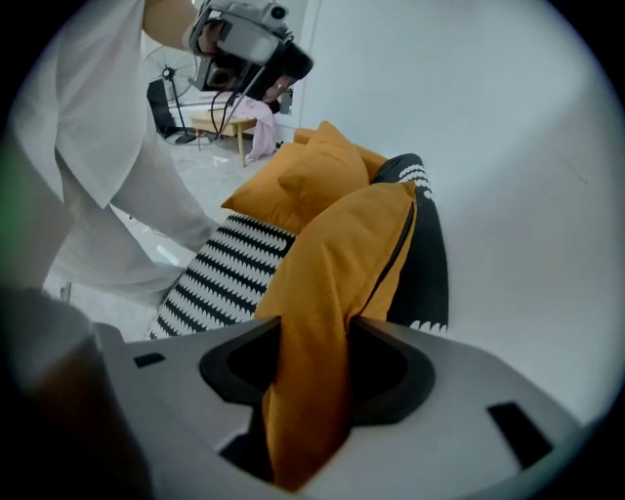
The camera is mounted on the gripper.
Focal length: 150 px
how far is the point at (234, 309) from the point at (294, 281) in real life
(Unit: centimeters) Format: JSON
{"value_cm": 39.1}
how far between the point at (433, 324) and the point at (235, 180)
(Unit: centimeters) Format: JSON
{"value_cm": 144.0}
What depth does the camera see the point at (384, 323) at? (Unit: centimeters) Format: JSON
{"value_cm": 7.4}
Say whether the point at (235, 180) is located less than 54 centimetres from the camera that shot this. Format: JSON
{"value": false}
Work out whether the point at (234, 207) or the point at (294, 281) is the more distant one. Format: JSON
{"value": "point at (234, 207)"}
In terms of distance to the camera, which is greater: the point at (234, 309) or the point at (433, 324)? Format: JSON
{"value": "point at (234, 309)"}
